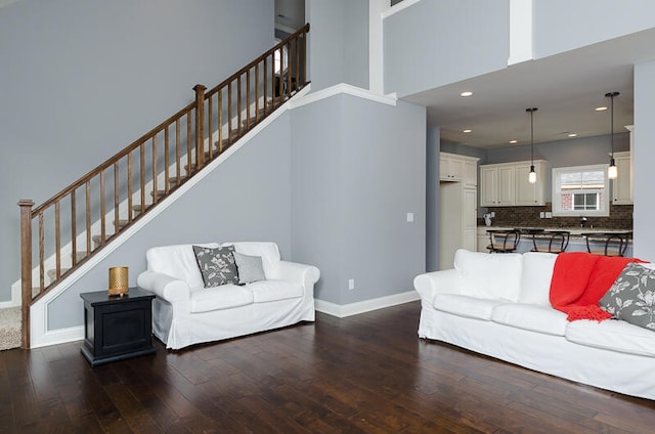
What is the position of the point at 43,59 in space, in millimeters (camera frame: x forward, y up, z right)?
(4961, 1835, -3317)

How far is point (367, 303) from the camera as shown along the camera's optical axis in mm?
5258

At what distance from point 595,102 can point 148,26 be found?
248 inches

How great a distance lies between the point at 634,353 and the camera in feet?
9.21

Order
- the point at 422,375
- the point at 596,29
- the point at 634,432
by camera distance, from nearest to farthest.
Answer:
1. the point at 634,432
2. the point at 422,375
3. the point at 596,29

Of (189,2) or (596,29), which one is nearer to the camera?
(596,29)

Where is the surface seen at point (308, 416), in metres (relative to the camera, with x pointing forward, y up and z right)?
(2.60, -1.22, -0.12)

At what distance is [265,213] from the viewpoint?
552 cm

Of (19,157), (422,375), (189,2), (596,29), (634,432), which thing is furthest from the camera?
(189,2)

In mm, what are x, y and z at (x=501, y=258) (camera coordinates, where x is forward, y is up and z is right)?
(4223, -412, 1735)

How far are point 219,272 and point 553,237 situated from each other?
554cm

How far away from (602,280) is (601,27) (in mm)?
2260

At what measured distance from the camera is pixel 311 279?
4.76 m

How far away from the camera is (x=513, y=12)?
4328 mm

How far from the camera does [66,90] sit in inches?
201

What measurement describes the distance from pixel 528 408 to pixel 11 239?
17.4ft

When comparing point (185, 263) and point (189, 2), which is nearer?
point (185, 263)

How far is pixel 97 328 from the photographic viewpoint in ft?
11.4

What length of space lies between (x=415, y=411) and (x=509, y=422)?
0.55 meters

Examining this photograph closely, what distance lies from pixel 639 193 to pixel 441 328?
2.50 metres

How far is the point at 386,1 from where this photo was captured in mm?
5762

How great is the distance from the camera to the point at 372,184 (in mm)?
5332

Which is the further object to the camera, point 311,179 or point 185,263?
point 311,179
